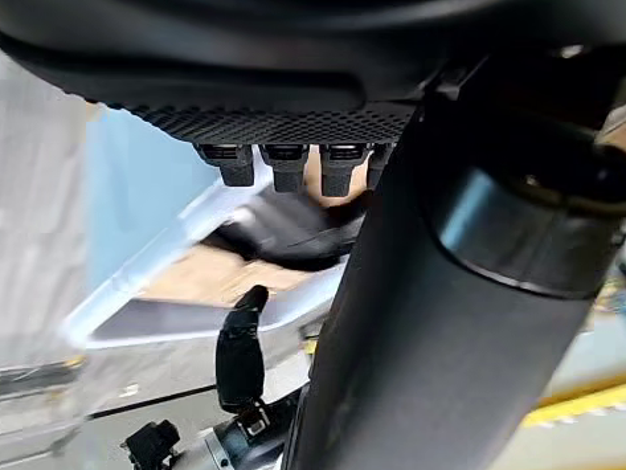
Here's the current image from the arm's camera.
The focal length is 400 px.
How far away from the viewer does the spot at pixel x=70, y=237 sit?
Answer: around 106.1 cm
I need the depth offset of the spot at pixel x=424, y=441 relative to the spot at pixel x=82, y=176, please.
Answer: around -83.1 cm
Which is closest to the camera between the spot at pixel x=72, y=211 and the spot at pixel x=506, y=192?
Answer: the spot at pixel x=506, y=192
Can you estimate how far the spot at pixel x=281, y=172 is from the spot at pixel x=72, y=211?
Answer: around 101.1 cm
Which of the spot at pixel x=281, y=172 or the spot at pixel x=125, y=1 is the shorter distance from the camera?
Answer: the spot at pixel x=125, y=1
